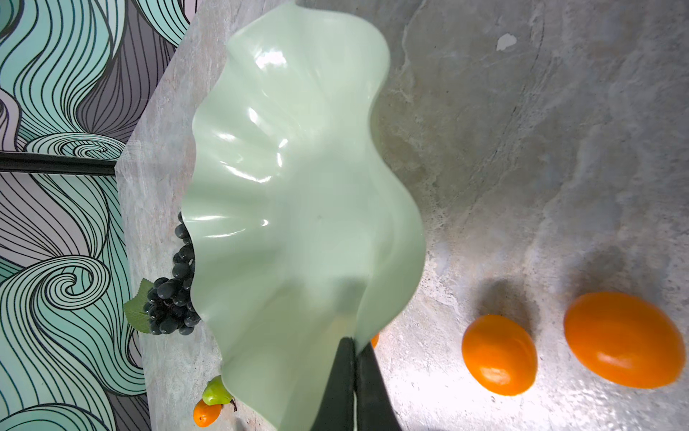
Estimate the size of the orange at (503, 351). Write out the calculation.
Actual size ≈ 3.2 cm
Edge pixels: (476, 379), (525, 330)
Apparent size = √((525 - 476)² + (379 - 330)²) = 69 px
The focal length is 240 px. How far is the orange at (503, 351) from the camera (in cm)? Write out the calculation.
Distance from the camera = focal length · actual size / apparent size = 240 · 3.2 / 69 = 11.1 cm
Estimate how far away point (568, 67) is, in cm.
11.1
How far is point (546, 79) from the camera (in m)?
0.116
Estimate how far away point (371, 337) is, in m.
0.086
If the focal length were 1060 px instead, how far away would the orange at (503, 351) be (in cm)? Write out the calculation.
Distance from the camera = focal length · actual size / apparent size = 1060 · 3.2 / 69 = 49.2 cm
